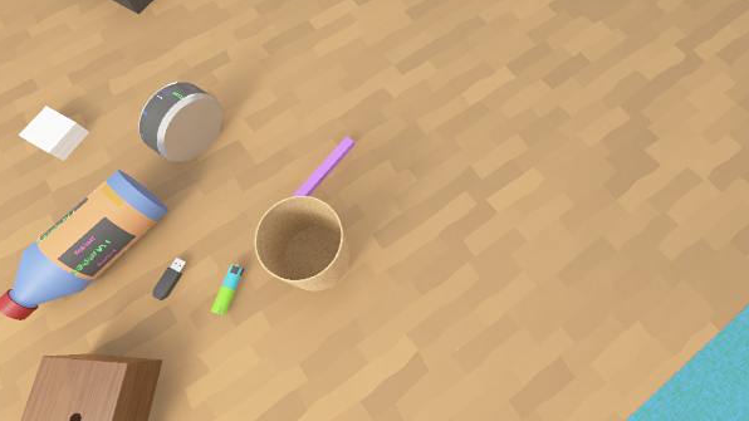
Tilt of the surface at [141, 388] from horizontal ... 90°
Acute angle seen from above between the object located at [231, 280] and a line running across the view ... 72°
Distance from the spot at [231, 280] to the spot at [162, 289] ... 72 millimeters
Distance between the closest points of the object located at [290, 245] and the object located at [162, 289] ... 103 millimeters
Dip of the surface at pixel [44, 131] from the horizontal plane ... 0°
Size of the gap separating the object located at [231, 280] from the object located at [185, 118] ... 132 millimeters
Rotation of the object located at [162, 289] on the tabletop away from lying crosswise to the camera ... 64°
